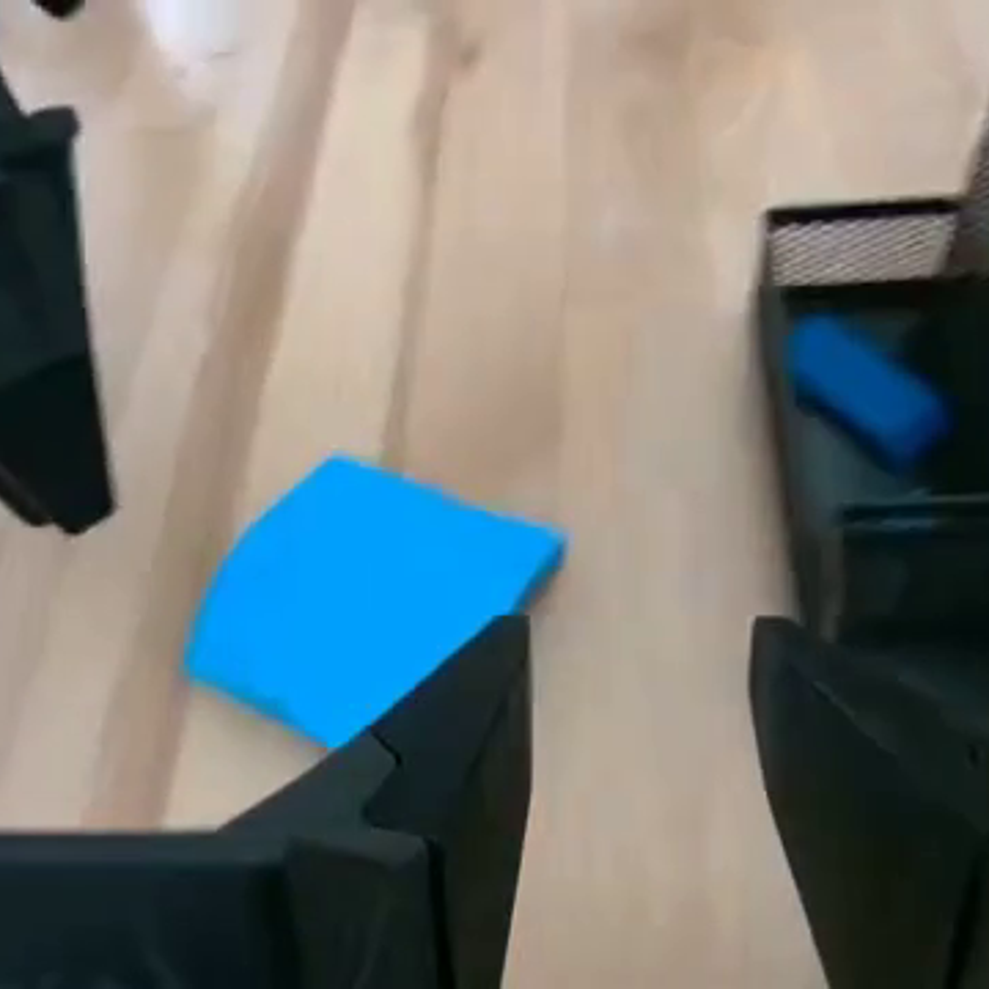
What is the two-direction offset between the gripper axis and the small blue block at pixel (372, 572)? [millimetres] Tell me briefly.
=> Go 56 millimetres to the left and 41 millimetres down.
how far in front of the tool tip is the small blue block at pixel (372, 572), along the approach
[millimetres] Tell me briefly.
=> The small blue block at pixel (372, 572): 107 millimetres.
